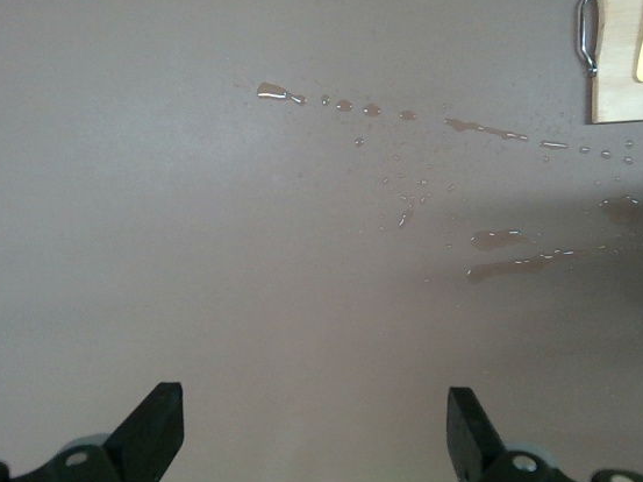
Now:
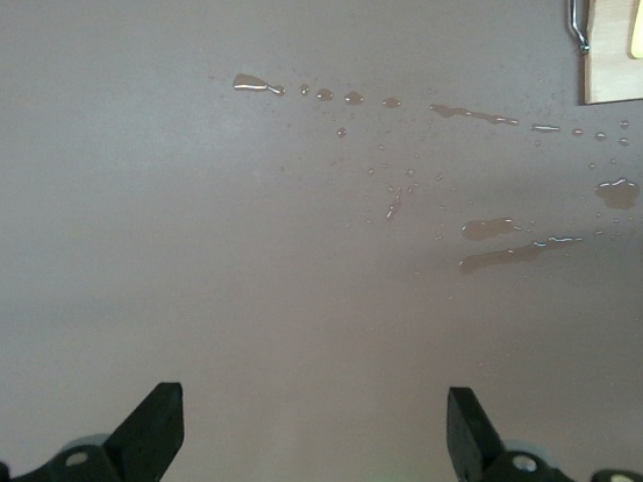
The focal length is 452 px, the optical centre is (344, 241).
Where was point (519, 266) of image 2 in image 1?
[525, 276]
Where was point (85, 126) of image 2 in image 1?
[112, 127]
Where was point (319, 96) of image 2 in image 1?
[338, 106]
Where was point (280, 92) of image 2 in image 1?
[302, 101]
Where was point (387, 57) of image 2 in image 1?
[405, 72]
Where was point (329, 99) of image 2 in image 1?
[348, 110]
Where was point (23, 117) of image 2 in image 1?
[53, 116]
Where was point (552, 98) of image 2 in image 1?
[561, 116]
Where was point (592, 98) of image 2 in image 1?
[599, 118]
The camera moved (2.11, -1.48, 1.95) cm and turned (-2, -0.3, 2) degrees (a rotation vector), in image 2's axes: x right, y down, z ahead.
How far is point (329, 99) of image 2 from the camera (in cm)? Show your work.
In image 1: (348, 110)
Lens distortion: small
With the camera's turn undone = (348, 110) rotated by (2, 0.3, -2) degrees = (346, 93)
Parallax in x = 346 − 329 = 17 px
Pixels from centre = 346 − 344 = 2 px
Depth = (focal length × move right − pixels from centre × move ahead) / parallax = (452 × 2.11 − 2 × 1.95) / 17 = (953.72 − 3.9) / 17 = 949.82 / 17 = 55.9 cm
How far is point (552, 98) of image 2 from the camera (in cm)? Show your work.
In image 1: (561, 116)
Lens distortion: small
With the camera's turn undone = (561, 116) rotated by (2, 0.3, -2) degrees = (561, 91)
Parallax in x = 561 − 552 = 9 px, too small to triangulate
Depth ≈ 55.4 cm
